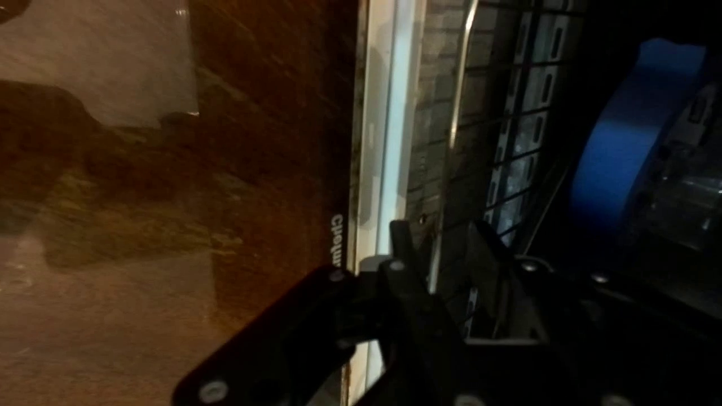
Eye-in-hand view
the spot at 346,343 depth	4.7 in
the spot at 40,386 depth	5.6 in
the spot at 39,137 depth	4.7 in
